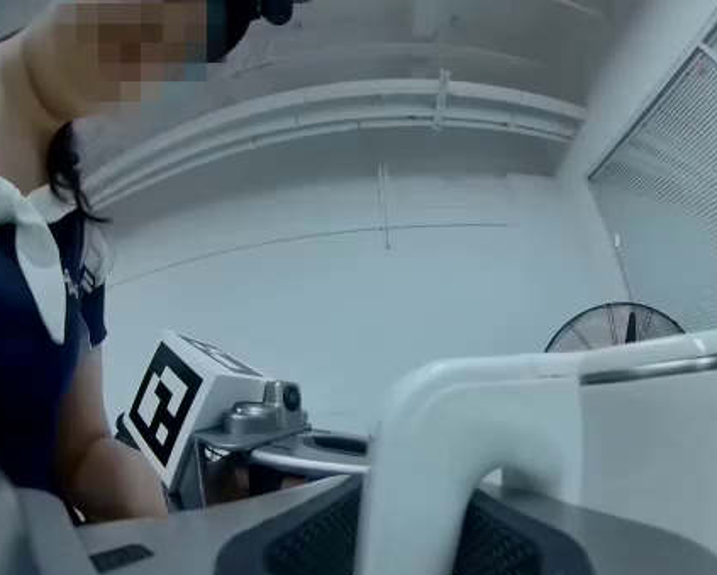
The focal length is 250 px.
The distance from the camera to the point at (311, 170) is 1.81 m.
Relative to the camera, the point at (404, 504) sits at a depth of 0.06 m.
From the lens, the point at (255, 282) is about 1.55 m away.
